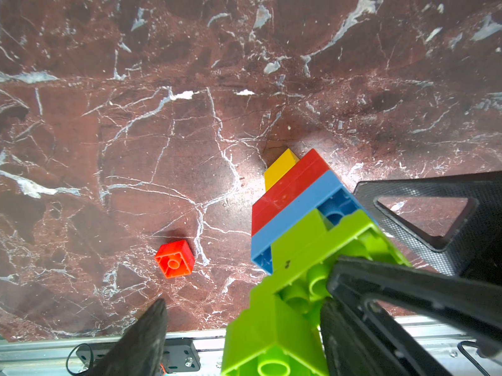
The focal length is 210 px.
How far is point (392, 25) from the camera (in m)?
0.154
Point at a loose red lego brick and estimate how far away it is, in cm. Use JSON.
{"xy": [174, 259], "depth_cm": 23.2}
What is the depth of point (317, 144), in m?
0.194
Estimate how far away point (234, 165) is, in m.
0.206
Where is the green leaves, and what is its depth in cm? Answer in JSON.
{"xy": [272, 325], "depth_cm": 8.2}
